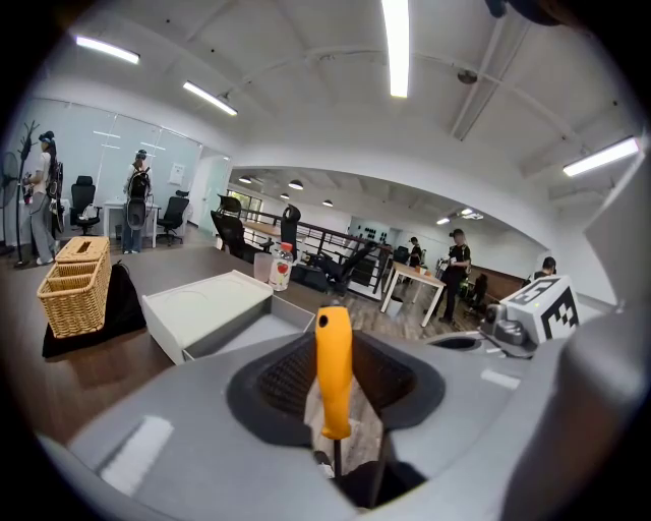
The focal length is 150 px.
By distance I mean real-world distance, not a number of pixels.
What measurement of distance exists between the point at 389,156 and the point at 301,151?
175.7 centimetres

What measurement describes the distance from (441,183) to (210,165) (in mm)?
5331

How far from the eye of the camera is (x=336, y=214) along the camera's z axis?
14.917 feet

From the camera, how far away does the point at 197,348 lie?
16.8 centimetres

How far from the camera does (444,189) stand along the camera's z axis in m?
2.058

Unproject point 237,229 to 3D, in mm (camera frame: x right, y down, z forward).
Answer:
(-919, -295, 1397)

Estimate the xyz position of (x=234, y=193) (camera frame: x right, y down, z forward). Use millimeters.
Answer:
(-3310, -2281, 4650)

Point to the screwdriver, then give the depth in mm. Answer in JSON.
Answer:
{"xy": [333, 350], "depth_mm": 105}

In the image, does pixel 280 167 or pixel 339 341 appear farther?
pixel 280 167

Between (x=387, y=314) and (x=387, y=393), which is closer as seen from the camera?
(x=387, y=393)

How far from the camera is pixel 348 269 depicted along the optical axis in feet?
7.480

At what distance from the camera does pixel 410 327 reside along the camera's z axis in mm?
1947

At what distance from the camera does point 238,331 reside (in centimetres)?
26.9

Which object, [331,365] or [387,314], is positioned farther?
[387,314]

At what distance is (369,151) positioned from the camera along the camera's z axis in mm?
2371

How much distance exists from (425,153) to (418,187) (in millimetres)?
685

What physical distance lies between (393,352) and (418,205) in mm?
5097

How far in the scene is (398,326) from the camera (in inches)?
75.96
